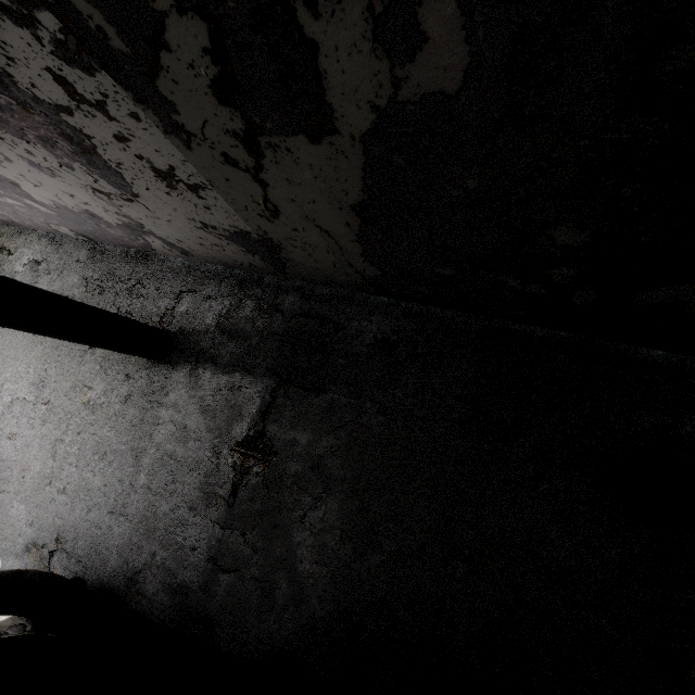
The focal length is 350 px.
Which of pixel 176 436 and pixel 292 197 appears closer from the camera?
pixel 292 197

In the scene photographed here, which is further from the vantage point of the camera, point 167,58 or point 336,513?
point 336,513

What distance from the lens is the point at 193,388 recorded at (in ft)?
20.2

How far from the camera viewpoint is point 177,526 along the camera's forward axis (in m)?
5.73

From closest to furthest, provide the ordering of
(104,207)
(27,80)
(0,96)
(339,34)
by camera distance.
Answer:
(339,34) < (27,80) < (0,96) < (104,207)

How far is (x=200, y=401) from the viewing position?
609 centimetres

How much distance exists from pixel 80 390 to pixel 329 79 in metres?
7.28

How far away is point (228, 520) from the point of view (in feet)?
18.2

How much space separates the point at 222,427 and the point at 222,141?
445 centimetres

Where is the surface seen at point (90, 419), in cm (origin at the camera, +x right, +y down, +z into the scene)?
(-482, 135, 652)

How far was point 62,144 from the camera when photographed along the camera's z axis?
366 cm

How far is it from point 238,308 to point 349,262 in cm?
262

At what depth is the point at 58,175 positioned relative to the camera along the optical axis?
4.48 m

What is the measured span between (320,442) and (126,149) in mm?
4381

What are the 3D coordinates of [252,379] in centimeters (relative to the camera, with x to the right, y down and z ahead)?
(-163, 55, 596)

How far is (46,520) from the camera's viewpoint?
20.7 feet

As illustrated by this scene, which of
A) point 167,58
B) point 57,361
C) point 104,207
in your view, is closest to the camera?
point 167,58

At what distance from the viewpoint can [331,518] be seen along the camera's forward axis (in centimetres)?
522

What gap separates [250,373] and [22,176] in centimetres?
419

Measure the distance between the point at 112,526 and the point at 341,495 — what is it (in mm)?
4114

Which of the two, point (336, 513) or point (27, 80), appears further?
point (336, 513)

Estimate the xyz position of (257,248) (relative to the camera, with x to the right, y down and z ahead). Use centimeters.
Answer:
(-131, -146, 509)

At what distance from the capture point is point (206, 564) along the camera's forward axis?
5.50m
